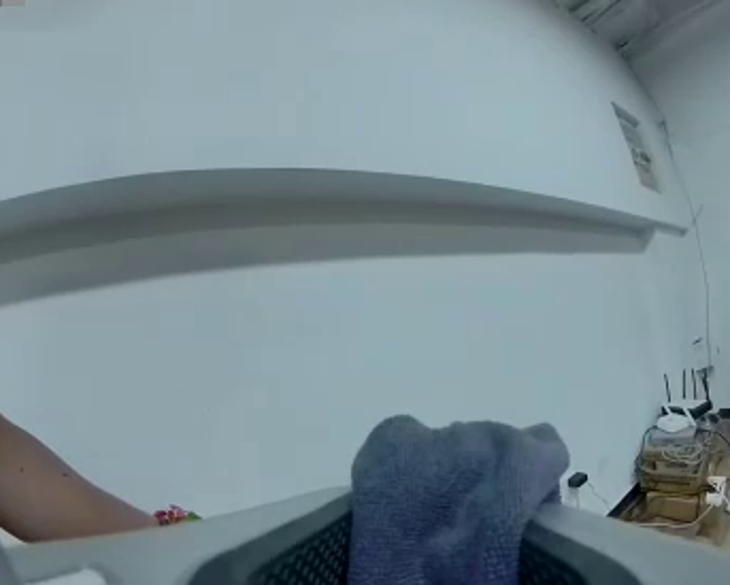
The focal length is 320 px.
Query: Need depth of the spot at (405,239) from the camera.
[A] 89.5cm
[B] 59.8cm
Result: [A]
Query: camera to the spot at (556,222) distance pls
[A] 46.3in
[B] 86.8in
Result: [A]
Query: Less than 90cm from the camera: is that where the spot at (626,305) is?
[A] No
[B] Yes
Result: [A]
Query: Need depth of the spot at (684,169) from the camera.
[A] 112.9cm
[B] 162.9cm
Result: [B]
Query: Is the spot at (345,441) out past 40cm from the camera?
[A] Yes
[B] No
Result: [A]
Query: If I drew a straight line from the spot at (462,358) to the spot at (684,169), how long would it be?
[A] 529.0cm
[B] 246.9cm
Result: [B]
